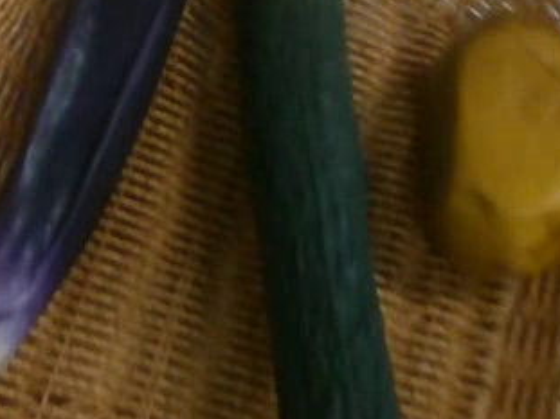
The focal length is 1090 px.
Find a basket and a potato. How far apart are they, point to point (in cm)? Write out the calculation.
Basket: pixel (559, 389), depth ~ 35.6 cm
Potato: pixel (510, 133), depth ~ 34.8 cm
Gap across the image ~ 8.4 cm
Depth gap = 35.6 - 34.8 = 0.8 cm
Distance = sqrt(gap across the image**2 + depth gap**2) = sqrt(8.4**2 + 0.8**2) = 8.4 cm
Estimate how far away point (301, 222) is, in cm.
33.2
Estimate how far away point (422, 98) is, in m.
0.405
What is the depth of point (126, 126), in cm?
37.6
